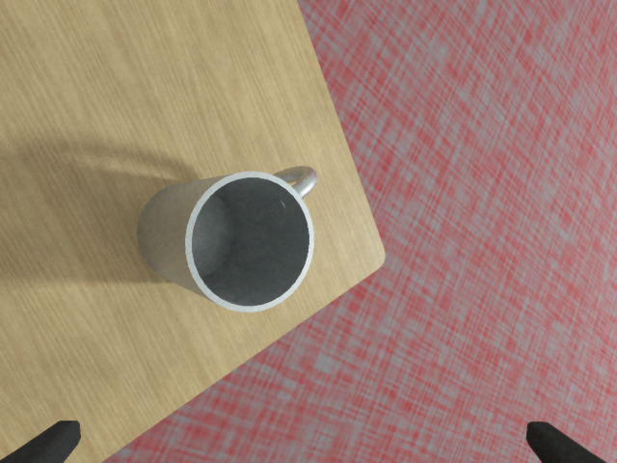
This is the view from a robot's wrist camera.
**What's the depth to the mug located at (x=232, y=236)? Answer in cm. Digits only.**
32.5

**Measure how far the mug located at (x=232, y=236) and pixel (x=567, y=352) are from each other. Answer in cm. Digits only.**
50.5

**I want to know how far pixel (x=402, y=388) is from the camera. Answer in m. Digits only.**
0.430

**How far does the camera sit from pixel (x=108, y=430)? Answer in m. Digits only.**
0.289

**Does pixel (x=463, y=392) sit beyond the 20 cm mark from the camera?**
yes

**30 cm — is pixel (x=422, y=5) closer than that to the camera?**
no

